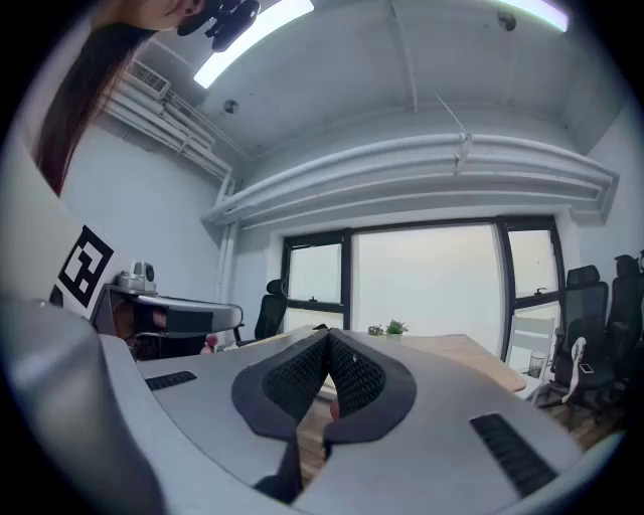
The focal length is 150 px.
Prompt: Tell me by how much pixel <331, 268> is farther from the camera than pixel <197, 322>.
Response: The gap is 1.68 m.

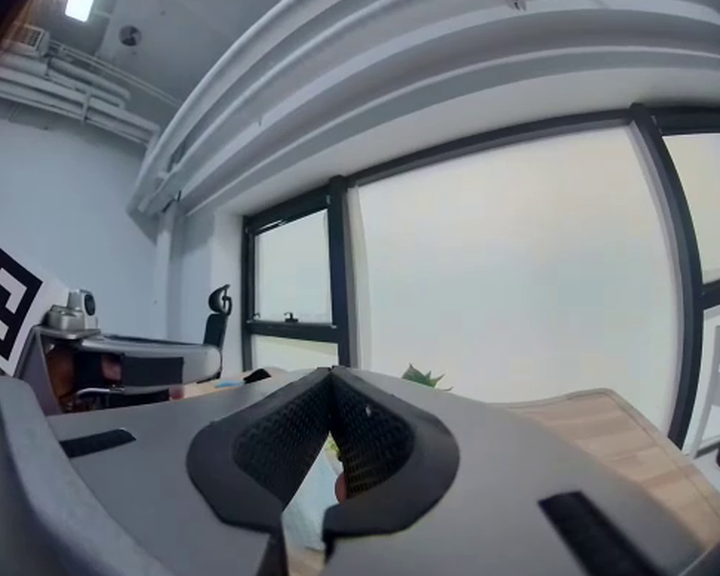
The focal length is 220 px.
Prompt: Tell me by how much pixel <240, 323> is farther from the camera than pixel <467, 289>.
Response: The gap is 0.60 m.

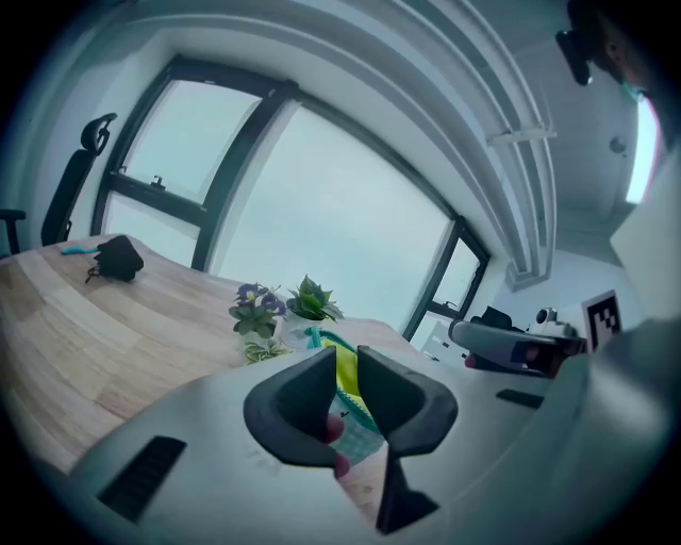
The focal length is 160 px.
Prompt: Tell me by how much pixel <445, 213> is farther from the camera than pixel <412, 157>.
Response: The gap is 0.37 m.

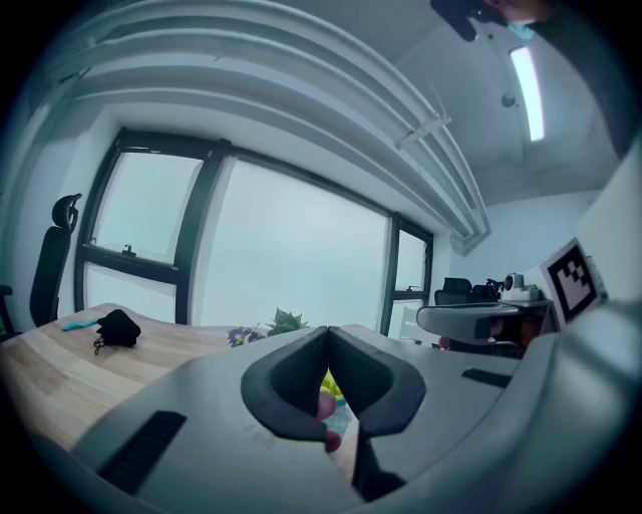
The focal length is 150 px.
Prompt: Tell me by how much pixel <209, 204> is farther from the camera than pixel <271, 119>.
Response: The gap is 0.11 m.

